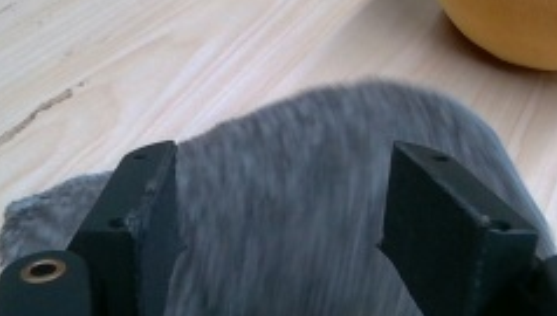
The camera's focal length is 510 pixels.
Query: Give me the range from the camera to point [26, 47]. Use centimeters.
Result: 25.3 centimeters
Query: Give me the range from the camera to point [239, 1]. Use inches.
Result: 11.5 inches
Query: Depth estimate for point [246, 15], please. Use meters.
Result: 0.284 meters
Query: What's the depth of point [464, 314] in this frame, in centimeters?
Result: 7.7 centimeters
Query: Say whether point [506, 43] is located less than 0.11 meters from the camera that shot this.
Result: Nope
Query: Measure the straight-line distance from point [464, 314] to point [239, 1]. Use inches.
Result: 9.8 inches
